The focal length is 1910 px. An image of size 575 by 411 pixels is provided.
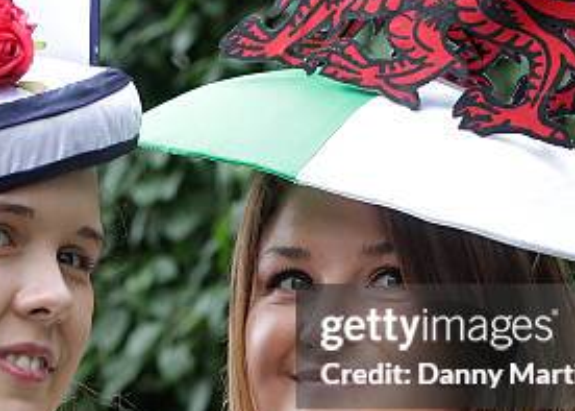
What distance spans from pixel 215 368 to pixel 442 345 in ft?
6.03

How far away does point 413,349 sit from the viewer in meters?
2.24

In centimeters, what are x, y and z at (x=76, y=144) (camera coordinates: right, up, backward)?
(-24, 7, -215)

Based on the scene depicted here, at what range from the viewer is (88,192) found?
2209 millimetres

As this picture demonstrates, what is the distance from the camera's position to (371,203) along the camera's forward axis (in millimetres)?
2210

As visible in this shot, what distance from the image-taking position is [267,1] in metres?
4.04

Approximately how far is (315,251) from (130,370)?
72.3 inches

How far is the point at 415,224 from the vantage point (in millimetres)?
2250

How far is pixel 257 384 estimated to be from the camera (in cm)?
240

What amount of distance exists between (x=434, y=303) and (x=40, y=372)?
0.47m

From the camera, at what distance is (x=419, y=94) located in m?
2.32

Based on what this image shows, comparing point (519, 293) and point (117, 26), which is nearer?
point (519, 293)

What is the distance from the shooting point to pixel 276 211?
94.9 inches

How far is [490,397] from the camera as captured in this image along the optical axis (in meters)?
2.28

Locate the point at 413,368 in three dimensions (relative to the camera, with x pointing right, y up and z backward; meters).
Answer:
(0.15, -0.19, -2.26)

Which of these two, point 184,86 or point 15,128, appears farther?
point 184,86

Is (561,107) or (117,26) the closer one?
(561,107)

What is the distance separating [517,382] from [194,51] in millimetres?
2039

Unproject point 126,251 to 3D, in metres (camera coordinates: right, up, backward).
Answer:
(-0.36, -0.10, -4.28)

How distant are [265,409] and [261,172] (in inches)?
11.8

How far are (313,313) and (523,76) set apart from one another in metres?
0.38
